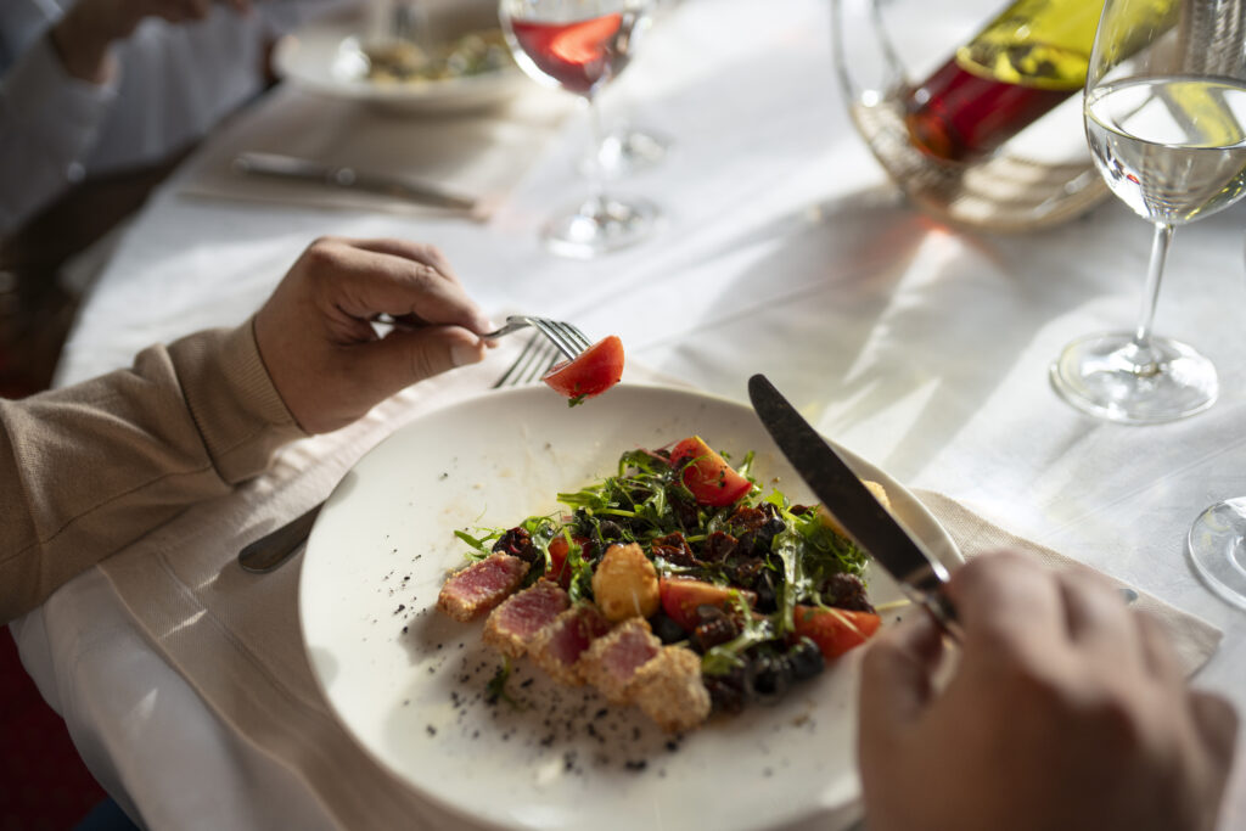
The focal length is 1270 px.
How much jaw opening does the red tomato slice located at (694, 599) require (centimeters)? Answer in a sentence.

The estimated width of the red tomato slice located at (694, 599) is 2.4 cm.

Please, the length of the white plate located at (348, 72) (centimeters)? Answer in a sentence.

At its longest, the white plate located at (348, 72) measures roughly 23.8 cm.

Which would measure longer end to end, the silver cutlery on napkin located at (351, 179) or the red tomato slice located at (694, 599)? Answer in a sentence.

Comparing the real dimensions of the silver cutlery on napkin located at (351, 179) and the red tomato slice located at (694, 599), the bigger is the silver cutlery on napkin.

How far is the white plate located at (348, 72) located from the silver cutlery on napkin located at (351, 179) (centimeters)? Answer in a sentence.

The distance from the white plate located at (348, 72) to the silver cutlery on napkin located at (351, 179) is 14.7 cm.

